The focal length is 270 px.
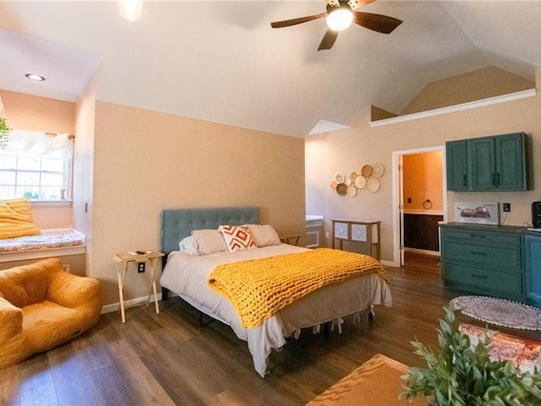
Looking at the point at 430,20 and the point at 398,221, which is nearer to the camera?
the point at 430,20

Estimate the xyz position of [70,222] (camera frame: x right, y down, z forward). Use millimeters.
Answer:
(-3130, 307, 4154)

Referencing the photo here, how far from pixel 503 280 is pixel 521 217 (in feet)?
3.46

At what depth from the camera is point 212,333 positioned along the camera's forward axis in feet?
8.84

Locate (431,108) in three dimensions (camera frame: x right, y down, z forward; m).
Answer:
(3.29, -1.94, 5.78)

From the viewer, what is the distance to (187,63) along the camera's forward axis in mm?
3163

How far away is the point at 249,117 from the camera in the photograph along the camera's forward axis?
432 cm

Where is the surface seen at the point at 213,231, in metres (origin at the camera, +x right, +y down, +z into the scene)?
(-0.75, 0.37, 3.56)

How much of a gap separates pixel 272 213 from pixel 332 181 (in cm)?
207

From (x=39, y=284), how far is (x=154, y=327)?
128 centimetres

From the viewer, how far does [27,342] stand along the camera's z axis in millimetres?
2117

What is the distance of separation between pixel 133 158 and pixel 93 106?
73 centimetres

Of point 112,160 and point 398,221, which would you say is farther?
point 398,221

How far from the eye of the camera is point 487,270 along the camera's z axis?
3.81 meters

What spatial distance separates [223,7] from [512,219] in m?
4.77

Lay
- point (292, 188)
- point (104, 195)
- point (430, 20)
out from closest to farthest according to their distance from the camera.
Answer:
1. point (104, 195)
2. point (430, 20)
3. point (292, 188)

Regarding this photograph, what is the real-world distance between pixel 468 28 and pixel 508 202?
2.49 m

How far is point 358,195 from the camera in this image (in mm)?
5883

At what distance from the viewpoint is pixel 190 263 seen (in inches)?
116

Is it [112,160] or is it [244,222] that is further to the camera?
[244,222]

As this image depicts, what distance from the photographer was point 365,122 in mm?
5766

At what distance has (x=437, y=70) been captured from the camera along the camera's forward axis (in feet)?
17.3

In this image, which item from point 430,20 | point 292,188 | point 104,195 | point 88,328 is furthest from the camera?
point 292,188
